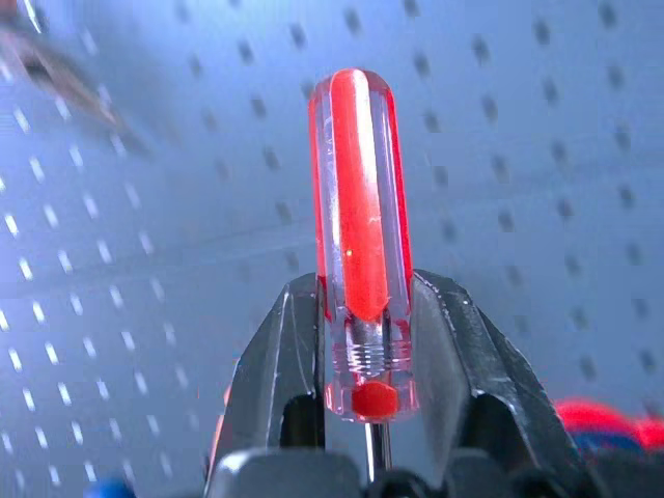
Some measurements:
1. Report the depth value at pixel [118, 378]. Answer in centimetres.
20.7
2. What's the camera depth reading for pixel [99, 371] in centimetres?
20.8
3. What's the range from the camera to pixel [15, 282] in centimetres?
21.0
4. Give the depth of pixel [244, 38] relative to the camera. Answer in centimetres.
17.9
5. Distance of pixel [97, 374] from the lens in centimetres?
20.8
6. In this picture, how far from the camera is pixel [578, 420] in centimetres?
18.1
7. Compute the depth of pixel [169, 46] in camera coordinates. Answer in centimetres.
18.2
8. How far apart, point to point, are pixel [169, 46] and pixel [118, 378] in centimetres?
16.3
